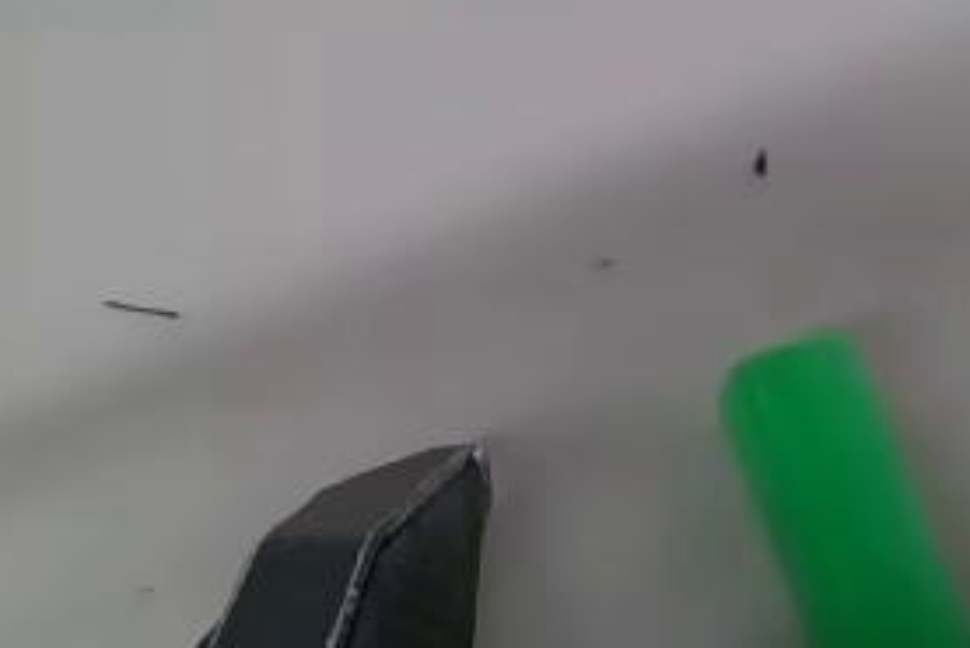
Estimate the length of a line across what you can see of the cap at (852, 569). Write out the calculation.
Physical size ≈ 1.1 cm
Opposite edges: (789, 594), (933, 539)
Size in the image = √((933 − 789)² + (594 − 539)²) = 154 px
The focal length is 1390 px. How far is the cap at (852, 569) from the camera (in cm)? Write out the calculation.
Distance from the camera = focal length × physical size ÷ size in the image = 1390 × 1.1 ÷ 154 = 9.9 cm
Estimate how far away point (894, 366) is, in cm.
11.8
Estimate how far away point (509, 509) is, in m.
0.111
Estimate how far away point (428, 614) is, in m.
0.081
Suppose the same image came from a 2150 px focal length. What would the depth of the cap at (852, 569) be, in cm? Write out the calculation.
Distance from the camera = focal length × physical size ÷ size in the image = 2150 × 1.1 ÷ 154 = 15.4 cm
